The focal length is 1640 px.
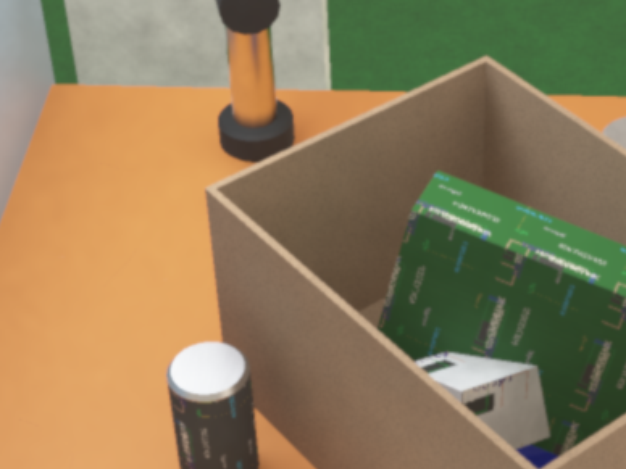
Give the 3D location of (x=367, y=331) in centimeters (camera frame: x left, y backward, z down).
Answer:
(-3.9, -119.5, 7.1)

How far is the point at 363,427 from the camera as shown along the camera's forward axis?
1.271 metres

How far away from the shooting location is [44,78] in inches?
71.05

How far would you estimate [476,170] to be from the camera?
152.5cm

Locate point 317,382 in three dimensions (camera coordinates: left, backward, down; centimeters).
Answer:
(-0.3, -130.9, 11.8)

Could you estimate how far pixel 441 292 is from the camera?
1.286 meters

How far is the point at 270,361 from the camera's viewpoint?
1.371 m

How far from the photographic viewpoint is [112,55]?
9.587 feet

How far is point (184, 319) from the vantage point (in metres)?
1.535

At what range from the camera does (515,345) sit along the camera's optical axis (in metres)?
1.285

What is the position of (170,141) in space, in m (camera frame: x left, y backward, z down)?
(0.150, -1.747, -0.099)

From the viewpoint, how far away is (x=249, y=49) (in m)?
1.636
